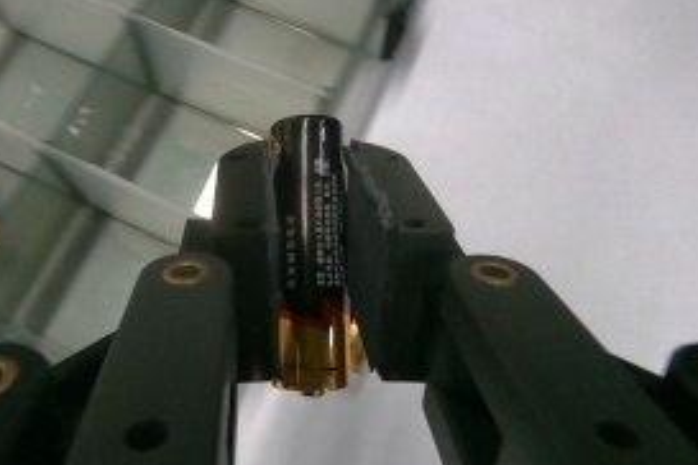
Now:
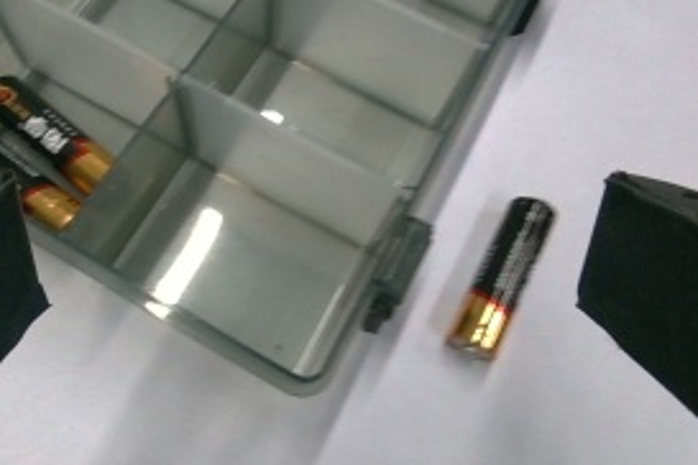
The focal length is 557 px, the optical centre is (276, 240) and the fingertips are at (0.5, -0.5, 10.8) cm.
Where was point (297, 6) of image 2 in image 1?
[167, 61]
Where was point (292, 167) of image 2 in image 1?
[163, 217]
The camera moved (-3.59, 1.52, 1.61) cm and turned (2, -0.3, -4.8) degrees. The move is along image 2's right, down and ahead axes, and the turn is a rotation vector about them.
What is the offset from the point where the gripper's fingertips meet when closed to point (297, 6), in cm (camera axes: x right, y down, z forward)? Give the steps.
Same point in image 1: (167, 61)
Lens distortion: small
Corrected for the turn = (167, 61) rotated by (-2, 0.3, 4.8) degrees = (186, 74)
Shift in x = 186 - 297 = -111 px
Pixels from centre = 186 - 276 = -90 px
Depth = (focal length * move right - pixels from centre * move ahead) / shift = (557 * (-3.59) - (-90) * 1.61) / (-111) = (-1999.63 - (-144.9)) / (-111) = -1854.73 / (-111) = 16.7 cm
Right of the camera = (x - centre x) * depth / focal length = (297 - 276) * 16.7 / 557 = 0.6 cm
Down from the camera = (y - centre y) * depth / focal length = (6 - 240) * 16.7 / 557 = -7.0 cm
From the fingertips = (right, down, depth) - fingertips = (0.6, -7.0, 16.7) - (0.5, -0.5, 10.8) = (0.1, -6.5, 5.9) cm
Between the fingers? no
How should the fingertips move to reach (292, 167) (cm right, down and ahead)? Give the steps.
Same point in image 1: (163, 217)
Lens distortion: small
Corrected for the turn = (163, 217) rotated by (-2, 0.3, 4.8) degrees = (168, 227)
Shift in x = 168 - 292 = -124 px
Pixels from centre = 168 - 276 = -108 px
Depth = (focal length * move right - pixels from centre * move ahead) / shift = (557 * (-3.59) - (-108) * 1.61) / (-124) = (-1999.63 - (-173.88)) / (-124) = -1825.75 / (-124) = 14.7 cm
Right of the camera = (x - centre x) * depth / focal length = (292 - 276) * 14.7 / 557 = 0.4 cm
Down from the camera = (y - centre y) * depth / focal length = (167 - 240) * 14.7 / 557 = -1.9 cm
From the fingertips = (right, down, depth) - fingertips = (0.4, -1.9, 14.7) - (0.5, -0.5, 10.8) = (-0.1, -1.4, 3.9) cm
Between the fingers? no
